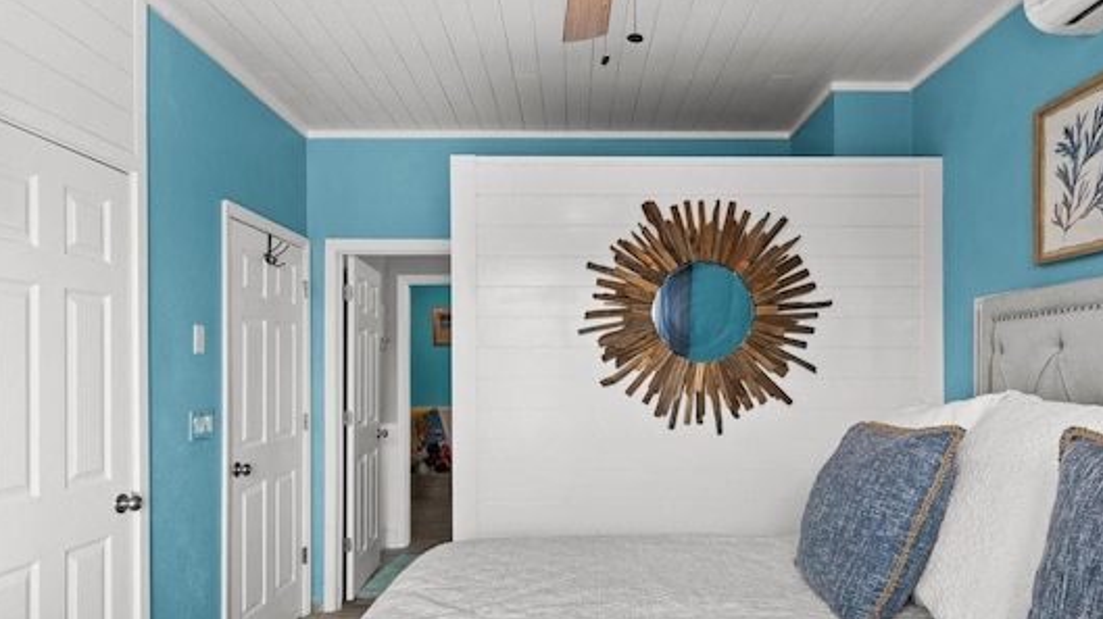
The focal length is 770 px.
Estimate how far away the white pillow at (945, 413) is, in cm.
190.5
